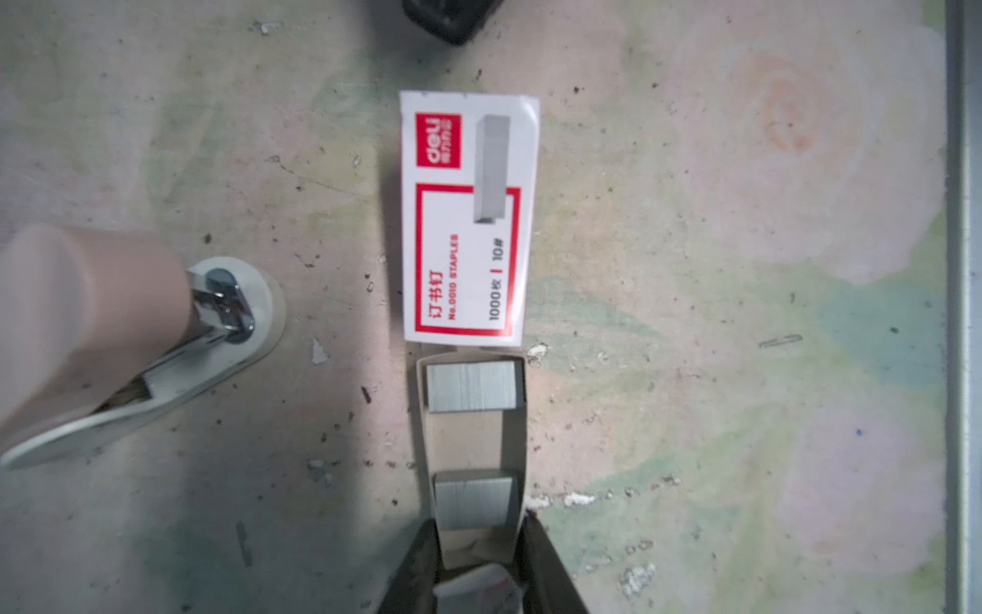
jaw tip to the red-and-white box sleeve at pixel column 467, row 223 distance (centimeters): 7.6
gripper approach distance the inner tray at pixel column 513, row 441 (centimeters): 1.2
fingertips to the staples at pixel column 471, row 387 (centimeters): 3.8
